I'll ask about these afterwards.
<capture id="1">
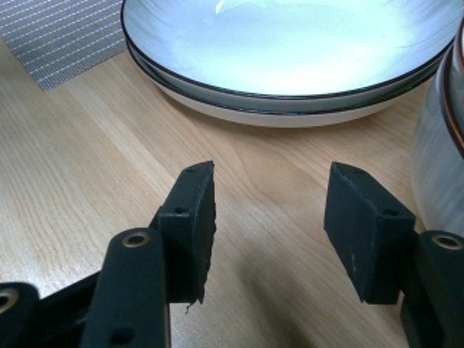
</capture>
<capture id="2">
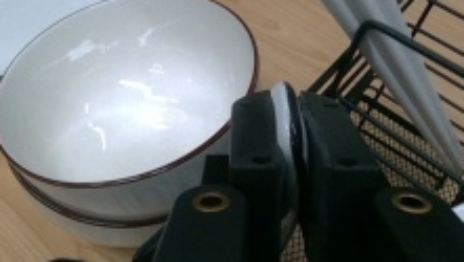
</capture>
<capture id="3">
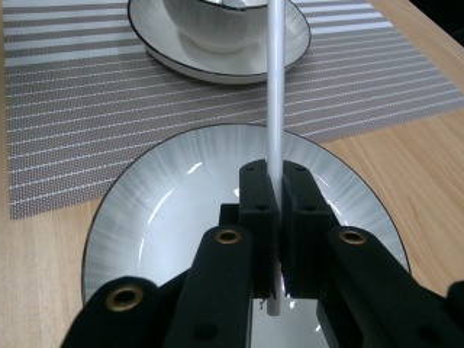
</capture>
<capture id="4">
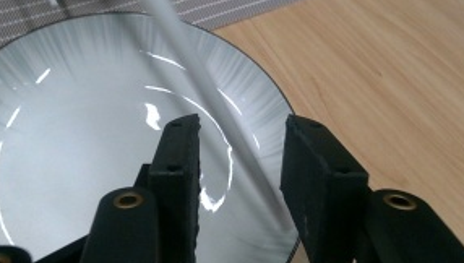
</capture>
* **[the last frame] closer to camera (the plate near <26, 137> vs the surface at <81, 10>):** the plate near <26, 137>
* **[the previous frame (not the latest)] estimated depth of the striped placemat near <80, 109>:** 259 mm
